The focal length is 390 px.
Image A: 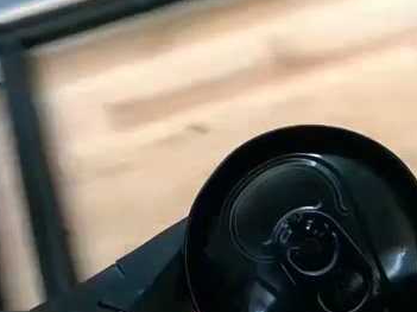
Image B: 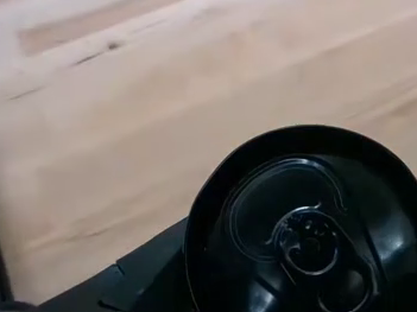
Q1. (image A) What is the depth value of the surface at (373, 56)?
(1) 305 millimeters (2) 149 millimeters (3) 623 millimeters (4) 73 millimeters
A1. (1) 305 millimeters

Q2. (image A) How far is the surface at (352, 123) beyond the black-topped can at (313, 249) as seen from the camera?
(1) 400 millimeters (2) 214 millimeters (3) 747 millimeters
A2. (2) 214 millimeters

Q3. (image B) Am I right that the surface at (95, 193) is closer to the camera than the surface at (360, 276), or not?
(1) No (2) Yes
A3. (1) No

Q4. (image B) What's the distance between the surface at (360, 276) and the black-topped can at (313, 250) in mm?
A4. 11 millimeters

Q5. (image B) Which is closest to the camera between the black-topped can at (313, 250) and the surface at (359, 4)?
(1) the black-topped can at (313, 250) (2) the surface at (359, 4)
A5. (1) the black-topped can at (313, 250)

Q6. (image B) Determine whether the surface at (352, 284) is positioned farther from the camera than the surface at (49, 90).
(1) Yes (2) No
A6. (2) No

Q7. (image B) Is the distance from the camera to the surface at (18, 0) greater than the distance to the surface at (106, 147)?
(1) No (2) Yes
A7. (2) Yes

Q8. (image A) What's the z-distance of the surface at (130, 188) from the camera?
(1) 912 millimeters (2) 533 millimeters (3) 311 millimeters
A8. (3) 311 millimeters

